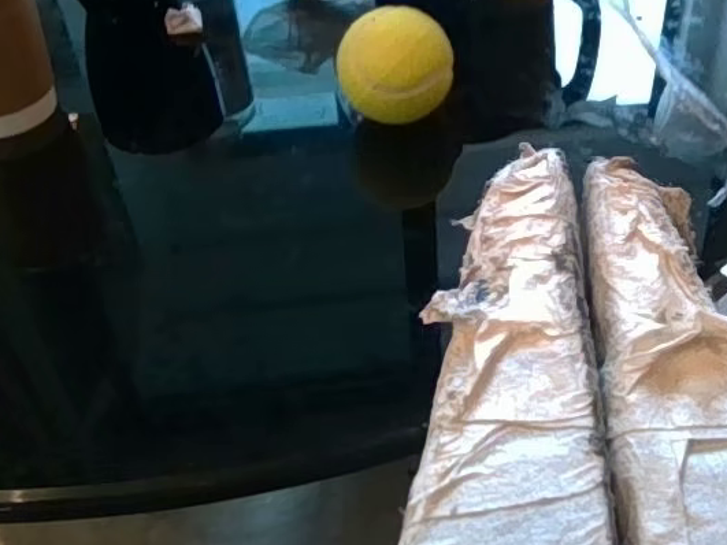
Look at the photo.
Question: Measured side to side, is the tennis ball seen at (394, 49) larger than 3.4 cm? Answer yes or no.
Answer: yes

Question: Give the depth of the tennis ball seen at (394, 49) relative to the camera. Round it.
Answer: The estimated depth of the tennis ball seen at (394, 49) from the camera is 48 cm.

